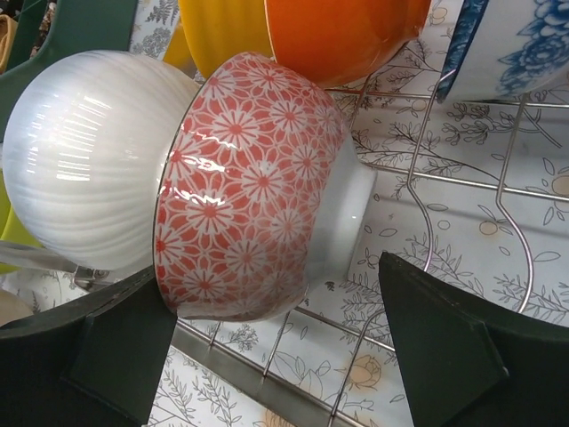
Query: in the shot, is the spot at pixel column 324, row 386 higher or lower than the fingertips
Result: lower
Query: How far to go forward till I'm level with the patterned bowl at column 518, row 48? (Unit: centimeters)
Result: 3.0
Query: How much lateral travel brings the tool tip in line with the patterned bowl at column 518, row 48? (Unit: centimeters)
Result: 7.5 right
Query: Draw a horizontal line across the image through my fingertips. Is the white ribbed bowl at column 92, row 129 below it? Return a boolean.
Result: false
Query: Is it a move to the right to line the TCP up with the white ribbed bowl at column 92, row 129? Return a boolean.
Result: false
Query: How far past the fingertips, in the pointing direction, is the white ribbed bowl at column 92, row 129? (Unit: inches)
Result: 1.3
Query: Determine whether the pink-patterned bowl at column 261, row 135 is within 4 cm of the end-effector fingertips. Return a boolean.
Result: false
